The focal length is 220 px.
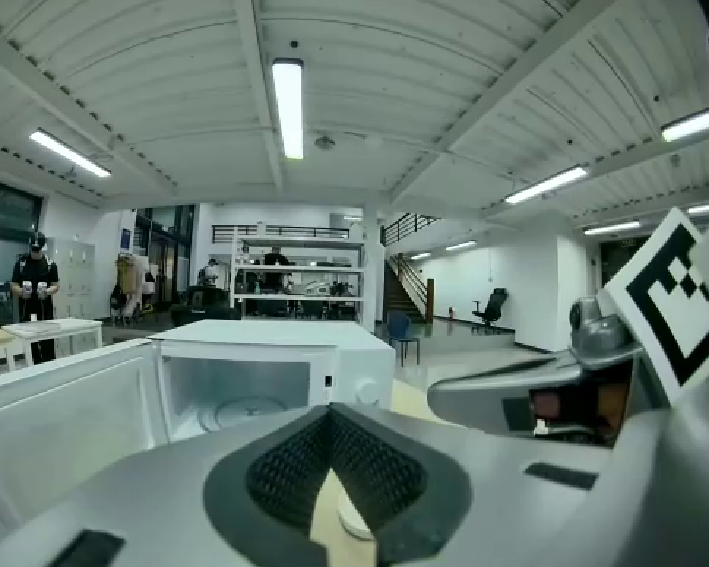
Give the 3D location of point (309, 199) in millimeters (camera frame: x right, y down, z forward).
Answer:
(-750, -1445, 3600)

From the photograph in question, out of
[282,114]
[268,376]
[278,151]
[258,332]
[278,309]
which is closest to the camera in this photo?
[258,332]

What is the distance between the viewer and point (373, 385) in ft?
1.113

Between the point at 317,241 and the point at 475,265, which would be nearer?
the point at 317,241

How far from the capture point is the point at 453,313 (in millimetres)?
5684

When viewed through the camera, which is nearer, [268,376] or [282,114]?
[268,376]

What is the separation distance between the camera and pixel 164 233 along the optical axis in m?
3.942

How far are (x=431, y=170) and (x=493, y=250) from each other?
11.997 feet

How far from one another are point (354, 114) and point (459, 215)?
3.114 m

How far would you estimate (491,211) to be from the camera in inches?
163.96

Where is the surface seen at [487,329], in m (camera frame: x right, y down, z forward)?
(3.337, 1.106, 5.111)

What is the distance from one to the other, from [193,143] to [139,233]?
10.512 ft

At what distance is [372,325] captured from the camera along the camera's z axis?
3644 mm

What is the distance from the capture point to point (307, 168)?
10.020ft

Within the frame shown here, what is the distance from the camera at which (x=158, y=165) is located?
2.283m

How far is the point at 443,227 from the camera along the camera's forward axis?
5.461 metres

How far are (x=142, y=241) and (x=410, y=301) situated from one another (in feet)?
20.939
